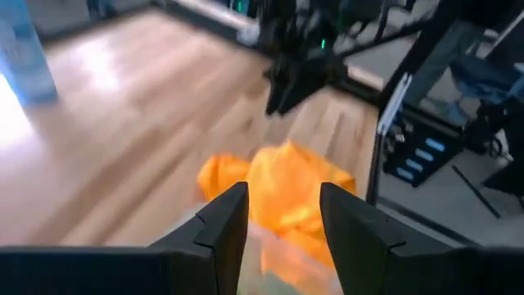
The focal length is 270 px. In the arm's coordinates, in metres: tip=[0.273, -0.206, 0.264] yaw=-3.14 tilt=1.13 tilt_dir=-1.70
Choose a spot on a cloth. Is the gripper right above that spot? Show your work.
Cloth: at (286, 172)
Spot straight below the gripper: below the image
Error right in the image ≈ 0.085 m
Error up in the image ≈ 0.200 m
Image right, in the arm's axes = (cos(yaw), sin(yaw)) = (cos(-3.14), sin(-3.14)) = (-1.000, -0.002)
Image up, in the arm's axes = (-sin(yaw), cos(yaw)) = (0.002, -1.000)
Move = error right × image right + error up × image up = 0.085 × (-1.000, -0.002) + 0.200 × (0.002, -1.000) = (-0.085, -0.200) m
Goal = tip + move = (0.273, -0.206) + (-0.085, -0.200) = (0.188, -0.406) m
Distance to move = √((-0.085)² + (-0.200)²) = 0.217 m
Lined up (within 0.02 m)? 0.217 ≥ 0.02, so no
